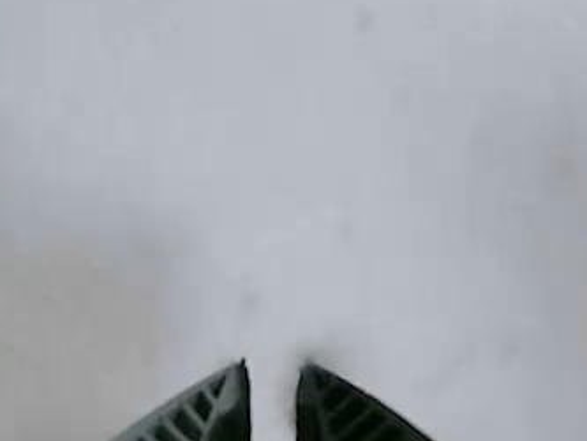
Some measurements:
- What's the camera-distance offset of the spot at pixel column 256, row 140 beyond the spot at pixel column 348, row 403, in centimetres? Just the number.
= 5.4
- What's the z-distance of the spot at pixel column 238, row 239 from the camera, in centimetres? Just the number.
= 17.0
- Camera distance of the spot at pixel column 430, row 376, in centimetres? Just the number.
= 16.9
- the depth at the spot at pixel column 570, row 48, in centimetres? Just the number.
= 18.1
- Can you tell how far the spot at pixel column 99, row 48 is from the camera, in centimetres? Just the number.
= 17.2
